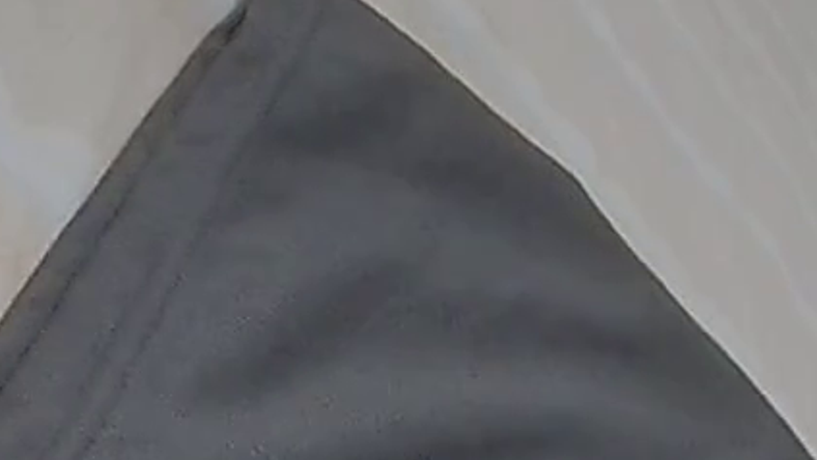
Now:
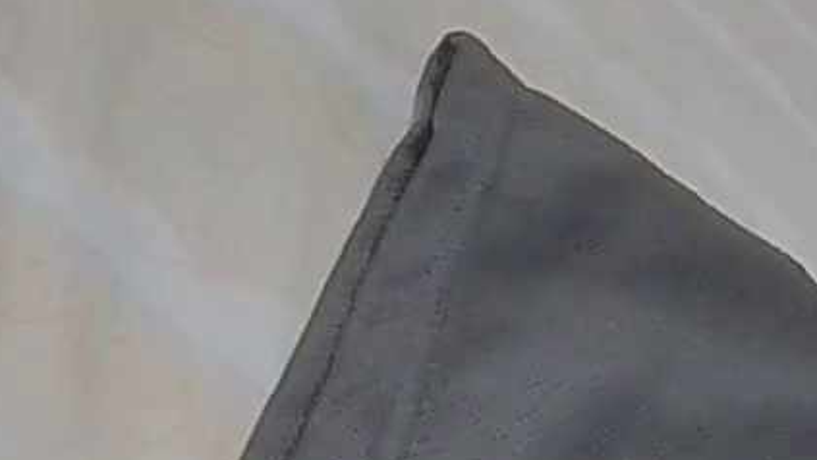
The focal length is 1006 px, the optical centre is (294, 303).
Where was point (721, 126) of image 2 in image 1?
[539, 52]
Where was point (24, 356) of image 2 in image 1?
out of view
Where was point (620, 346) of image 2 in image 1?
[389, 227]
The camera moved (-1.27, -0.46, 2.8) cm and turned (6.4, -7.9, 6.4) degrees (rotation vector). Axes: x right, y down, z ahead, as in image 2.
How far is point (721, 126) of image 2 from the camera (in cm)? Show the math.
In image 1: (539, 52)
Lens distortion: too large to triangulate
Estimated depth ~ 29.4 cm
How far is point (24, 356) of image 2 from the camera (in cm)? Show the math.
In image 1: out of view, so can't triangulate
Estimated depth ~ 13.4 cm
